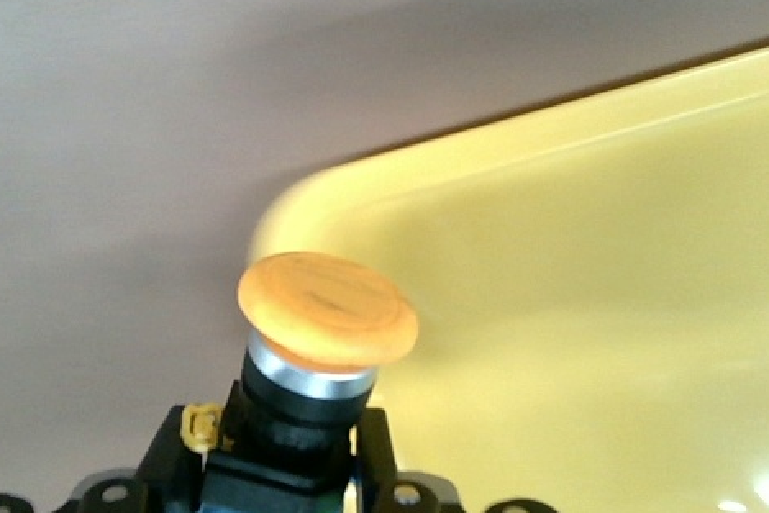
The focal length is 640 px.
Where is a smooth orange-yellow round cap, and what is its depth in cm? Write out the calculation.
Pixel: (332, 313)
Opposite edges: (243, 311), (414, 311)
Apparent size = 414 - 243 = 171 px
Physical size: about 3.6 cm
Distance from the camera = focal length * physical size / apparent size = 640 * 3.6 / 171 = 13.5 cm
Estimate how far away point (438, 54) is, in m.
0.22
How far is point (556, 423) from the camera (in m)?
0.26
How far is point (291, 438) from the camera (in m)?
0.13
